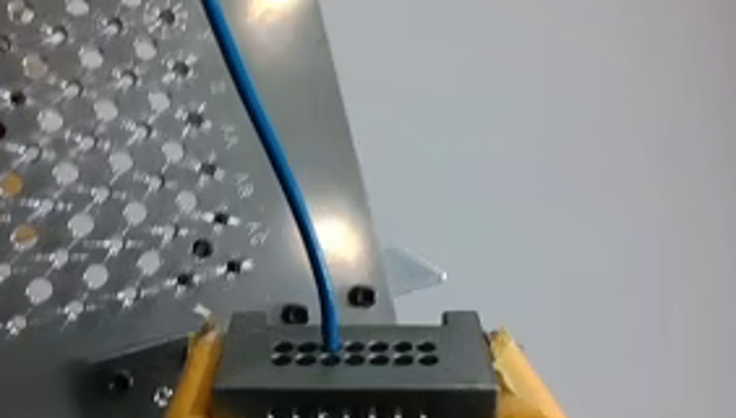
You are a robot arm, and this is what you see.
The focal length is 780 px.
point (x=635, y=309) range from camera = 41 cm
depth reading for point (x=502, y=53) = 38 cm
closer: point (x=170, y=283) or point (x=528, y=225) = point (x=170, y=283)
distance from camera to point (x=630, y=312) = 41 cm
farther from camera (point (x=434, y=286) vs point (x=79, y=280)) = point (x=434, y=286)
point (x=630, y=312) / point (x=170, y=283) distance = 24 cm
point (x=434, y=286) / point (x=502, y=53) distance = 11 cm
